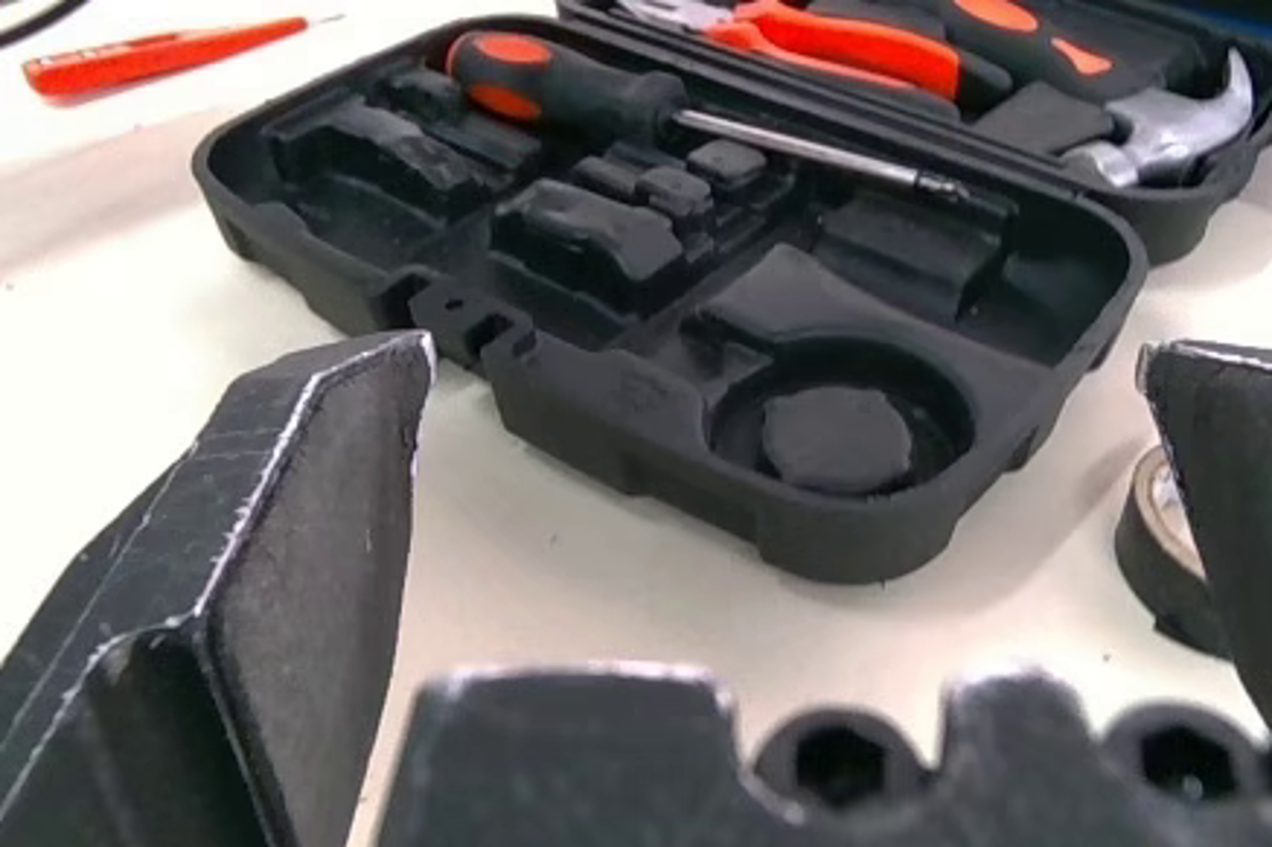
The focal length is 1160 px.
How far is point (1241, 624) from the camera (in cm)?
8.6
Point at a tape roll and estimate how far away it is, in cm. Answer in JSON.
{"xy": [1157, 554], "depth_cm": 23.1}
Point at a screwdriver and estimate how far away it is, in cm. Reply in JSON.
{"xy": [525, 80], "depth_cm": 36.6}
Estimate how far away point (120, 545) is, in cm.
6.3
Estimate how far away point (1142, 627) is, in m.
0.230
